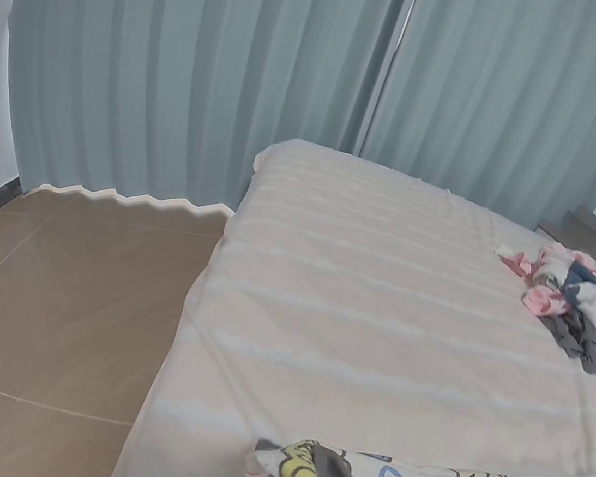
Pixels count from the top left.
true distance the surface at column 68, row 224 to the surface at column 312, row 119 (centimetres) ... 110
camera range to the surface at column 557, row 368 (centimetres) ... 29
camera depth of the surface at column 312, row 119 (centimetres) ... 117
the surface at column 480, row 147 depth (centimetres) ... 121
